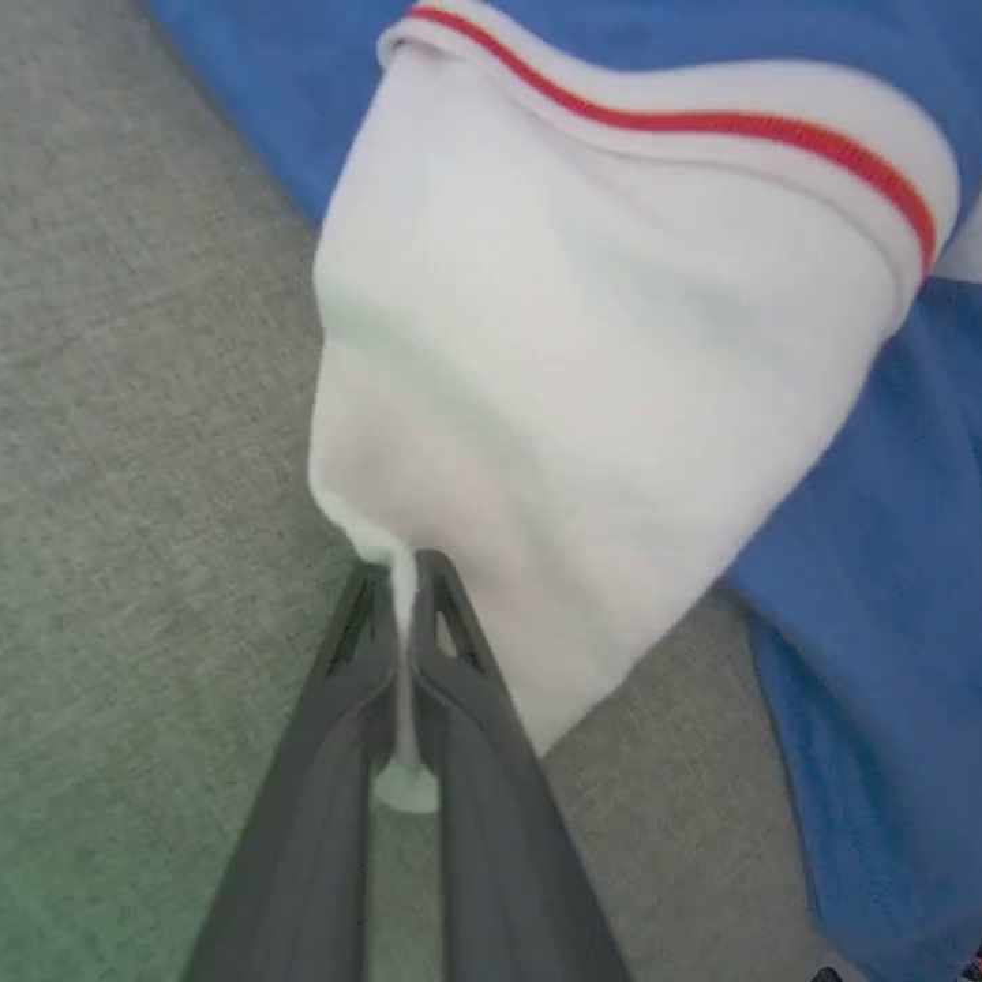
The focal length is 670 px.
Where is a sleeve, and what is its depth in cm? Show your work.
Location: (643, 220)
Edge pixels: (350, 149), (832, 434)
Size in pixels = √((832 - 350)² + (434 - 149)²) = 560 px
Physical size ≈ 8.9 cm
Depth = focal length × physical size / size in pixels = 670 × 8.9 / 560 = 10.6 cm
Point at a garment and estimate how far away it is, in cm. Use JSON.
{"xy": [679, 373], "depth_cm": 10.1}
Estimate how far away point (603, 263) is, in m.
0.102
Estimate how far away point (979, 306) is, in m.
0.140
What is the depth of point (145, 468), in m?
0.098
